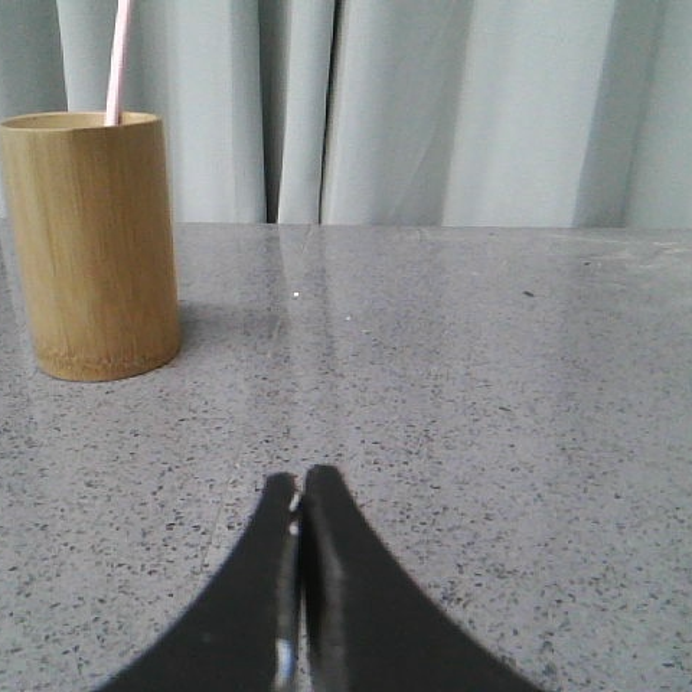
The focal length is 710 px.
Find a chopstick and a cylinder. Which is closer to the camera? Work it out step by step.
Chopstick: pixel (116, 61), depth ≈ 38.2 cm
Cylinder: pixel (92, 244), depth ≈ 34.0 cm
Depths: 34.0 < 38.2
Answer: cylinder
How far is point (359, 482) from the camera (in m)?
0.286
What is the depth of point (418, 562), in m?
0.242
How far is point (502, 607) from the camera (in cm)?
22.4
